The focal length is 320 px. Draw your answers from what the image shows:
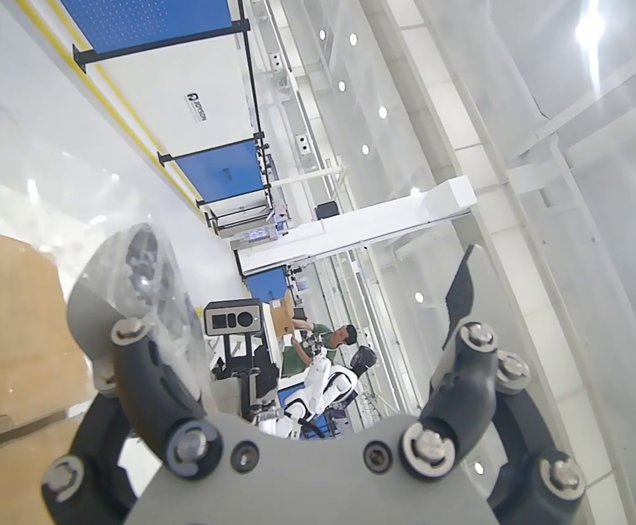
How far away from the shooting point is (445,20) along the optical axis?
16.242 ft

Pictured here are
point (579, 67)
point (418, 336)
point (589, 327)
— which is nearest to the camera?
point (579, 67)

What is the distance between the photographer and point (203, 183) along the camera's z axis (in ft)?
12.410

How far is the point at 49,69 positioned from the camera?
61.33 inches

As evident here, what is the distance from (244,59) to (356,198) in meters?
4.884

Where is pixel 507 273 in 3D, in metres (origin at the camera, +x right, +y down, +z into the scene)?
(2.979, 0.178, 4.970)

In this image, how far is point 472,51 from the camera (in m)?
4.754

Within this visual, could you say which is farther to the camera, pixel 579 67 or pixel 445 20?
pixel 445 20

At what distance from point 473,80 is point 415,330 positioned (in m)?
4.821

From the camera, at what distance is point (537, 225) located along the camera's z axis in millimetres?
4973

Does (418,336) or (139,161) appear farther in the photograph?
(418,336)

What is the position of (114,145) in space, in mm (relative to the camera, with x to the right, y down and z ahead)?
(-1539, -881, 2253)

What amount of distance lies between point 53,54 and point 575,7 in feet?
17.162

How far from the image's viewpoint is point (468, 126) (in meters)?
5.152

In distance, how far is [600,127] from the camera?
3.659 m

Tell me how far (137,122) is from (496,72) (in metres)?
5.052

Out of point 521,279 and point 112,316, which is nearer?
point 112,316

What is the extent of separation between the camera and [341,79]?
21.993ft

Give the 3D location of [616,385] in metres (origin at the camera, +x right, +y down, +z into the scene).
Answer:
(4.407, 1.845, 4.559)

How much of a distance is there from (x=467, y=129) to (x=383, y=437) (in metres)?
6.110

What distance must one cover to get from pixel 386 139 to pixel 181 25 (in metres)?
5.041

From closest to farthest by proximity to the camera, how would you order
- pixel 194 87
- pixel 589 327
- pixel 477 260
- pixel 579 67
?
pixel 477 260, pixel 194 87, pixel 579 67, pixel 589 327

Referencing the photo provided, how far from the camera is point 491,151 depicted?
5065mm
